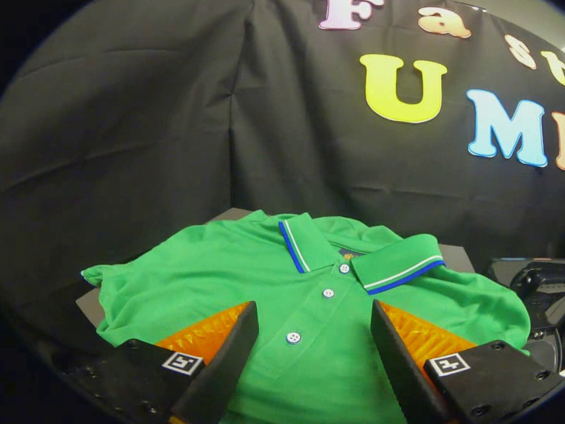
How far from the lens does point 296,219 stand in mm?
292

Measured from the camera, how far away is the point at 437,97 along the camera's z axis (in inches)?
23.65

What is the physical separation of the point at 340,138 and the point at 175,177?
553 mm

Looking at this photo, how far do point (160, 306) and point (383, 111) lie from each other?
83.9cm

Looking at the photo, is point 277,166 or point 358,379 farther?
point 277,166

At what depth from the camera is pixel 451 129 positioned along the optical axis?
0.608 m

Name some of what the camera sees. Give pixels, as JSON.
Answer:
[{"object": "green polo shirt", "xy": [229, 268]}]

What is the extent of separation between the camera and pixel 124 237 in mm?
547

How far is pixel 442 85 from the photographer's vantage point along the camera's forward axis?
0.578 meters

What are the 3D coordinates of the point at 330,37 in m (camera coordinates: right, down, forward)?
(0.141, -0.753, 0.635)

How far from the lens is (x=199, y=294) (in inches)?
7.25

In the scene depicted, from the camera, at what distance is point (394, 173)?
72.1cm

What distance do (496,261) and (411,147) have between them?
59.0 centimetres

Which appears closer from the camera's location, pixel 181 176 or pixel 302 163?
pixel 181 176

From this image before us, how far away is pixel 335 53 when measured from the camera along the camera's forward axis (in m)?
0.656

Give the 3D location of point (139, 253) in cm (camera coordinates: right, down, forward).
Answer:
(-43.1, 13.7, 59.7)

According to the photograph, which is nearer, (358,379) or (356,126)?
(358,379)

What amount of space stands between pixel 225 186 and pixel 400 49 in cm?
87.9
